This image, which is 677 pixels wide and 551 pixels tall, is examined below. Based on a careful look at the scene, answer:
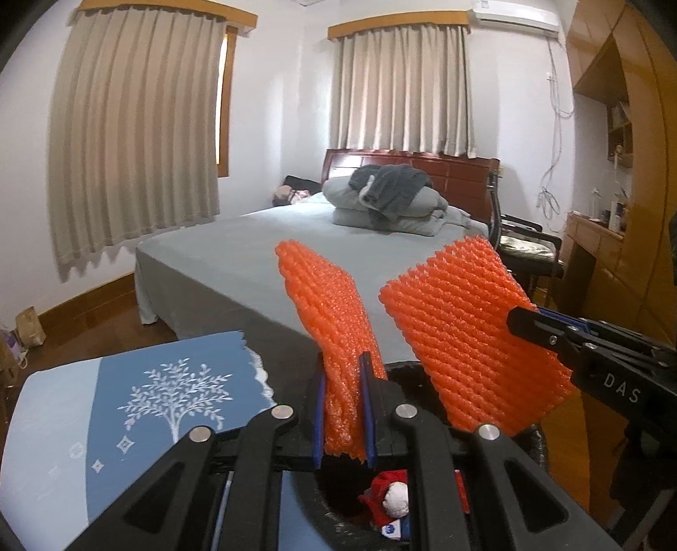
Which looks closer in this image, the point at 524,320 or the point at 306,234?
the point at 524,320

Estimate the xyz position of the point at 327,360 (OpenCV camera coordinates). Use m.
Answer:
(-0.005, 0.034, 0.105)

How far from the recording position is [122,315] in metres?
1.463

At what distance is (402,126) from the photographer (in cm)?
218.5

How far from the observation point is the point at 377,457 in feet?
0.195

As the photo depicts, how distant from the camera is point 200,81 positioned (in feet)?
5.369

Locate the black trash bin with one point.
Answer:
(536, 444)

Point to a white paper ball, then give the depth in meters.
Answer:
(396, 501), 0.252 meters

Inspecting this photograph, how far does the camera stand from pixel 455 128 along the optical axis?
194.6 centimetres

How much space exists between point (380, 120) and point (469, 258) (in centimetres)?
257.3

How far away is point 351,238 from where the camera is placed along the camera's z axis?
1396 mm

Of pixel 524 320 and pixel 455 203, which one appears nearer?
pixel 524 320

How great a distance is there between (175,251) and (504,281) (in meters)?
1.352

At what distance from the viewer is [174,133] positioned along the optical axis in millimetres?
1645

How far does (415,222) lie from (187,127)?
1932mm

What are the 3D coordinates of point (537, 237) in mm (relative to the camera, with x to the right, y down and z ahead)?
(1062, -222, 1148)

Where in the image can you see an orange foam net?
(334, 325)

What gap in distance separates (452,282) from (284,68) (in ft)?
11.069

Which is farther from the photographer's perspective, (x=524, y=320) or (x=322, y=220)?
(x=322, y=220)

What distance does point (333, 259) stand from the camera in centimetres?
106.2
